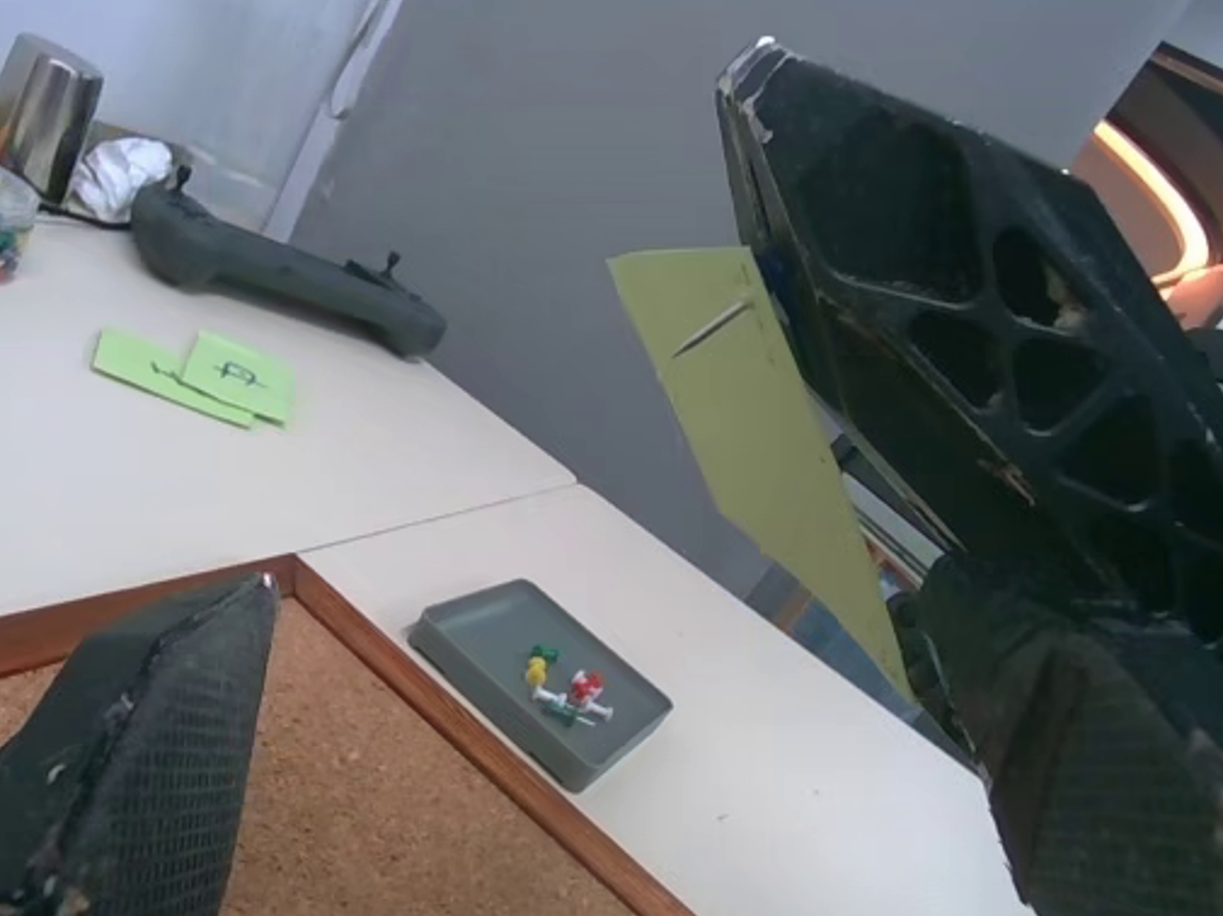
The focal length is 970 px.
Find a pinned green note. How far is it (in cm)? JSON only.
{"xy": [245, 379], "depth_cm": 51.2}
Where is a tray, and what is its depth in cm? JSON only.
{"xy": [475, 636], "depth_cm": 39.0}
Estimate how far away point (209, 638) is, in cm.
8.2
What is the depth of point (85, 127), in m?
0.57
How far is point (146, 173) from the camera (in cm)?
63.5
